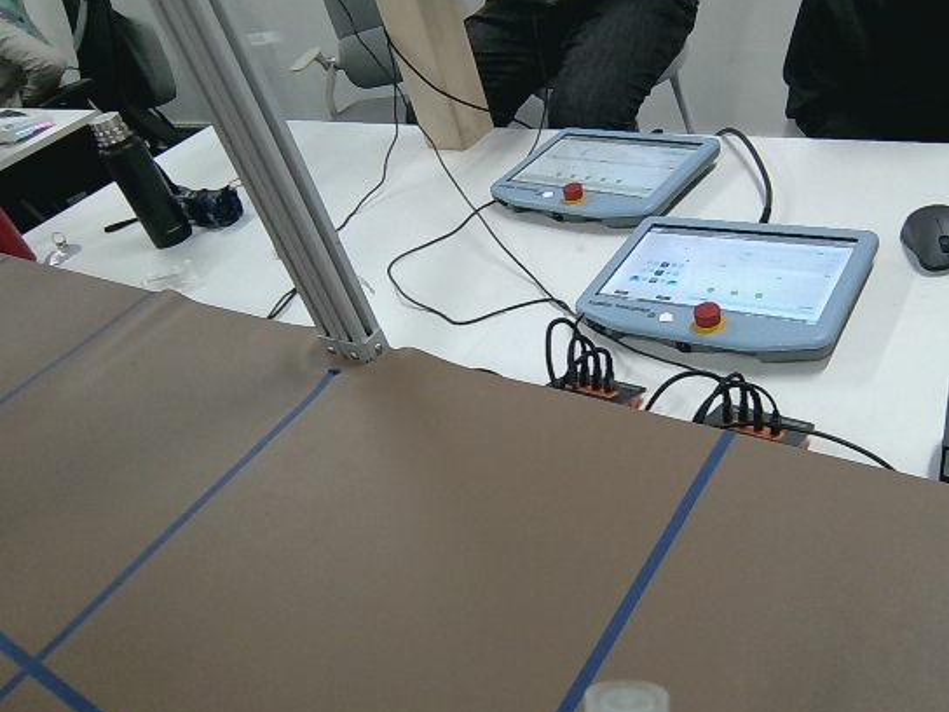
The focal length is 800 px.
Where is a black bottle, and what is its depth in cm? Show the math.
Location: (129, 163)
Opposite edges: (121, 189), (157, 168)
Span in pixels = √((157 − 121)² + (189 − 168)²) = 42 px
Physical span ≈ 6.8 cm
Depth = focal length × physical span ÷ span in pixels = 800 × 6.8 ÷ 42 = 129.5 cm
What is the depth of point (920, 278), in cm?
89.4
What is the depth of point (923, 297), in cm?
86.7
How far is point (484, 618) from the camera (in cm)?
55.3
